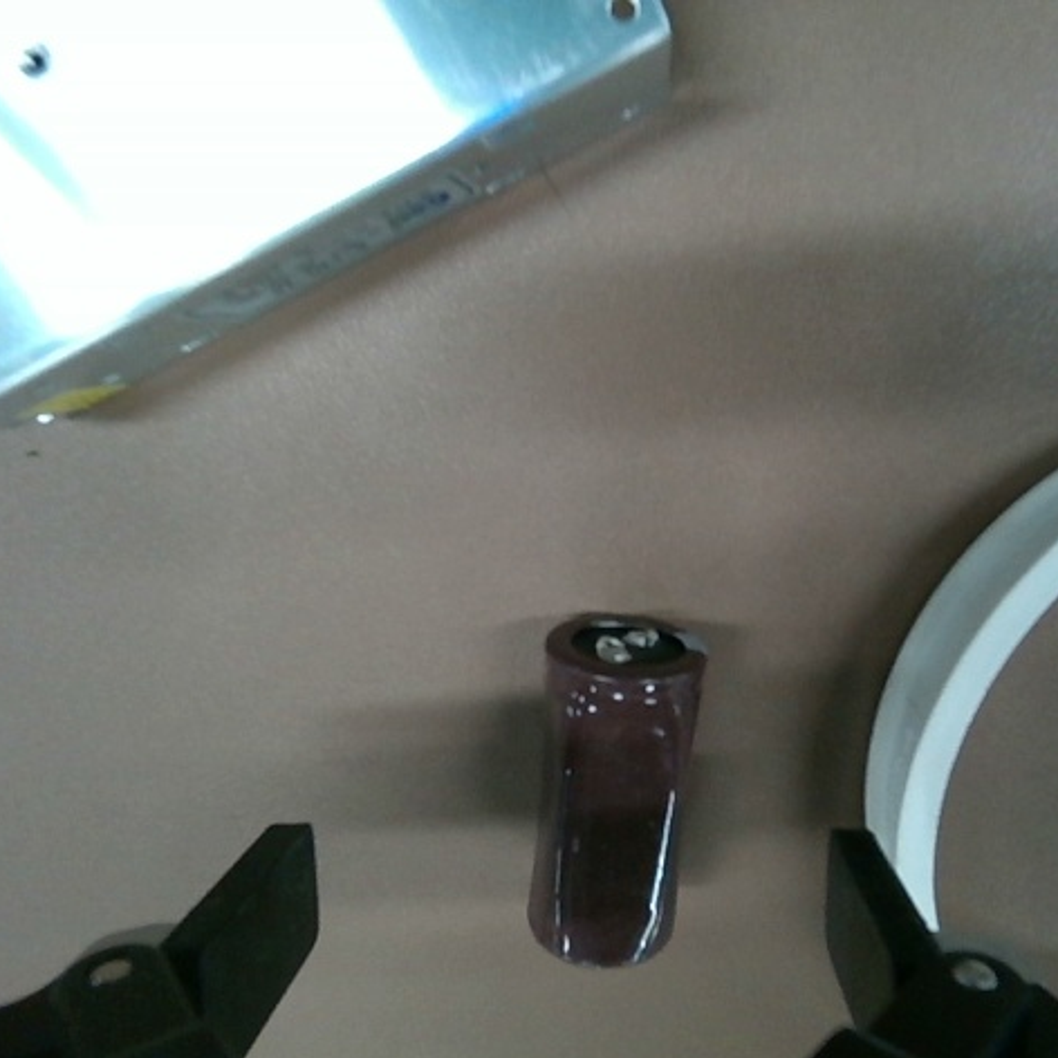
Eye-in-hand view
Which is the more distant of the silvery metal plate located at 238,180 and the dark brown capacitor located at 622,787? The dark brown capacitor.
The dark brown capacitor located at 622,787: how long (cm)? 6.6 cm.
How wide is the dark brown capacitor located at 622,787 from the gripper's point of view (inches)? 1.0 in.
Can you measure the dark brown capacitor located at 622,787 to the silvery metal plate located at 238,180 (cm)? 11.3 cm.
